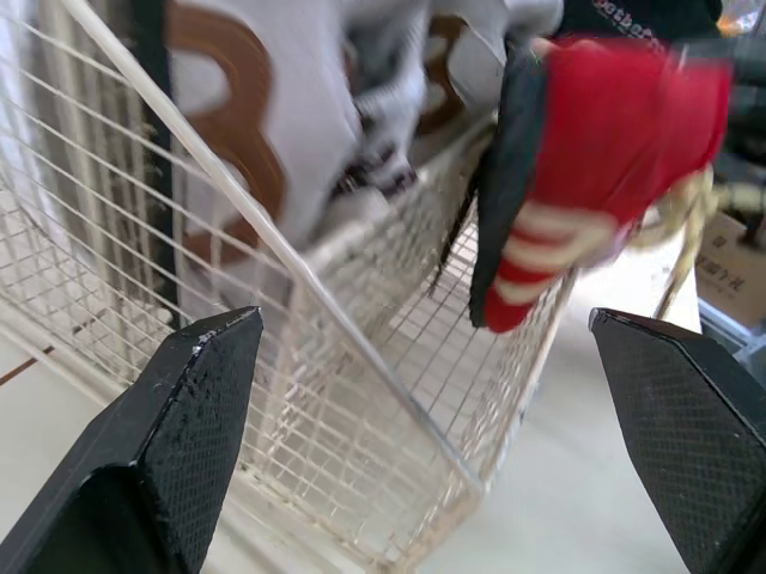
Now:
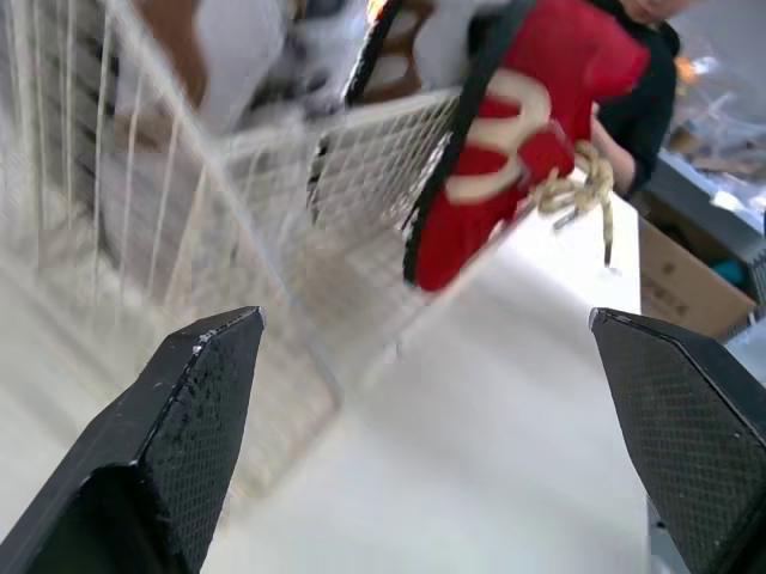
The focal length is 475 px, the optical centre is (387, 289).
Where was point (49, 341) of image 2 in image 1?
hidden
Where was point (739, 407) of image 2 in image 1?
on the gripper
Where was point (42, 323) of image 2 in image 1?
hidden
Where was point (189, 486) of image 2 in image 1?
on the gripper
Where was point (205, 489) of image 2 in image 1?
on the gripper
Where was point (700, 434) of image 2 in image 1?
on the gripper
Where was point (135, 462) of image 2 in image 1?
on the gripper
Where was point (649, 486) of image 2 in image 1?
on the gripper
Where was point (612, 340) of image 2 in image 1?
on the gripper
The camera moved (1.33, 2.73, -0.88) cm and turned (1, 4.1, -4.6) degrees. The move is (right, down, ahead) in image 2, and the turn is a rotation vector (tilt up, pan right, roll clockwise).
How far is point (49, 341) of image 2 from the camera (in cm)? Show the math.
In image 1: hidden, so can't triangulate
Depth ≈ 20.8 cm
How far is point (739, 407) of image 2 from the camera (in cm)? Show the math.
In image 1: it moves with the camera, so can't triangulate
Depth ≈ 6.1 cm
